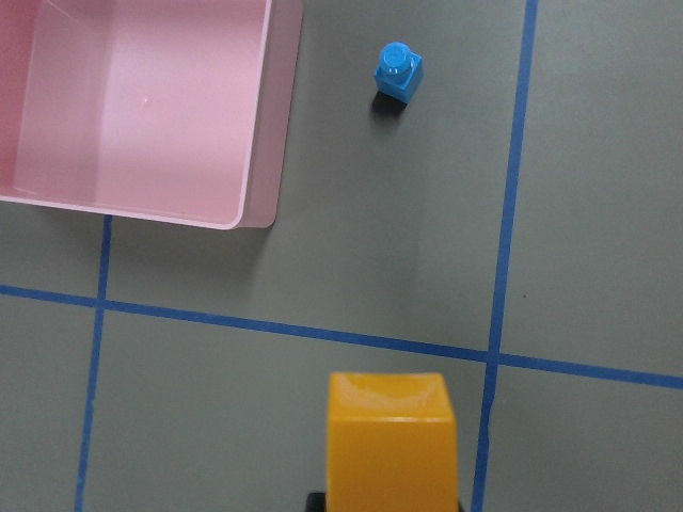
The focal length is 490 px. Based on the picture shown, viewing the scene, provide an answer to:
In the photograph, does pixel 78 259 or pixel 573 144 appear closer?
pixel 573 144

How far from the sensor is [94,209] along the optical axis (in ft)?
1.31

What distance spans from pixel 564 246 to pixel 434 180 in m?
0.12

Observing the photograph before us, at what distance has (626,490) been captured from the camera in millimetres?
408

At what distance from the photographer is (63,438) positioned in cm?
51.5

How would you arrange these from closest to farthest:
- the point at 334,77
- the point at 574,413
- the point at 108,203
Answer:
1. the point at 574,413
2. the point at 334,77
3. the point at 108,203

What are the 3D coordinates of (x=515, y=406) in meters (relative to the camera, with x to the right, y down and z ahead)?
(0.150, 0.132, 0.428)

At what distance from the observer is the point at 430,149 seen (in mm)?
449

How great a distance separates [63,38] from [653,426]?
68.2 centimetres

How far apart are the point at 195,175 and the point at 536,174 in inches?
12.66

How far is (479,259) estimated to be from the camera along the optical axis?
43.8 centimetres

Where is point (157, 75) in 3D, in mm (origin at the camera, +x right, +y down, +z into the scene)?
(-190, -184, 505)

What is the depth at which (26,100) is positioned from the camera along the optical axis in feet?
1.76

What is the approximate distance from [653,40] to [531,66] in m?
0.10

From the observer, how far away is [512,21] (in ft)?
1.44

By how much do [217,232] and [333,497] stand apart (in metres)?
0.39

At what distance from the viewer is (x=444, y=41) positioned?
1.478 ft

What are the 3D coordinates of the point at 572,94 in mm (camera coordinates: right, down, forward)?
(199, -139, 427)

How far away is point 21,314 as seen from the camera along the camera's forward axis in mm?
530

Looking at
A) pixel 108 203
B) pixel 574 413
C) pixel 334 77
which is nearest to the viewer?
pixel 574 413

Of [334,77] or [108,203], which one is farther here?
[108,203]

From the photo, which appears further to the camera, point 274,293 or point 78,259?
point 78,259

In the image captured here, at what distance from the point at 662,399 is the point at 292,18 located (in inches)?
17.91
